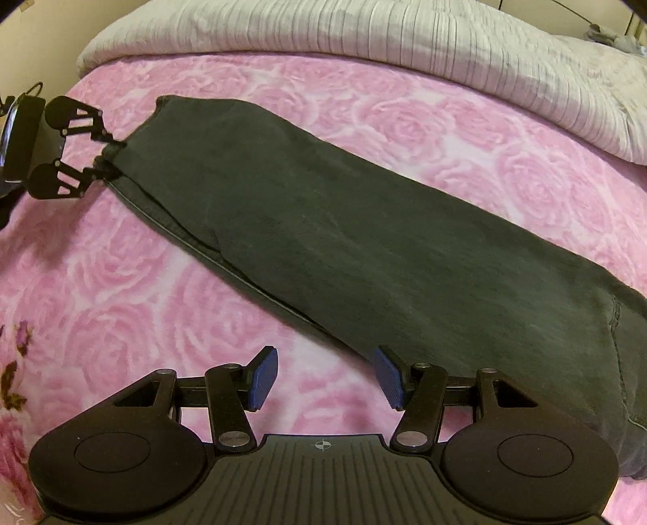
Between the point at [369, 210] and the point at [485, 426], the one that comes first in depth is the point at [485, 426].
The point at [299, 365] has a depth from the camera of 8.5 in.
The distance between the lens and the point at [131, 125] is 13.9 in.
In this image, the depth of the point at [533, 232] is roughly 10.1 in.
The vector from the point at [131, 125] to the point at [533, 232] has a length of 22.0 in.
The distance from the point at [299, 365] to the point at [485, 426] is 6.8 in.
